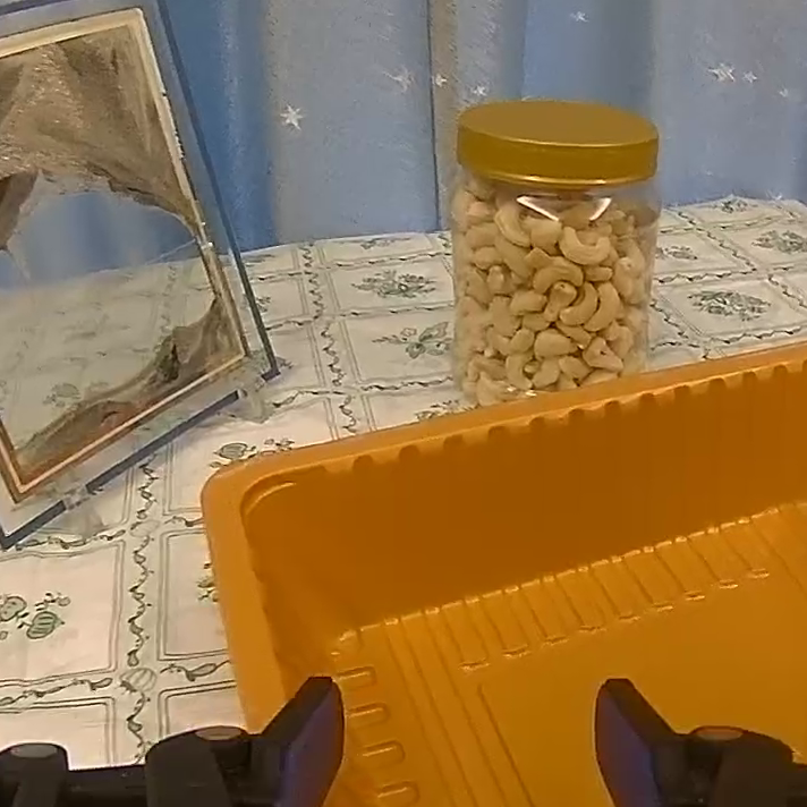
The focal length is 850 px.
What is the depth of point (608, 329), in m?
0.386
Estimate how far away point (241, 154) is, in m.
0.594
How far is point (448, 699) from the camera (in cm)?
27.6
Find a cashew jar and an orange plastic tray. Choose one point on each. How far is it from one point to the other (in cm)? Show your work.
Cashew jar: pixel (553, 205), depth ≈ 34.9 cm
Orange plastic tray: pixel (711, 533), depth ≈ 33.5 cm
Difference across the image ≈ 15.3 cm
Depth difference = 34.9 - 33.5 = 1.4 cm
Distance = √(difference across the image² + depth difference²) = √(15.3² + 1.4²) = 15.4 cm
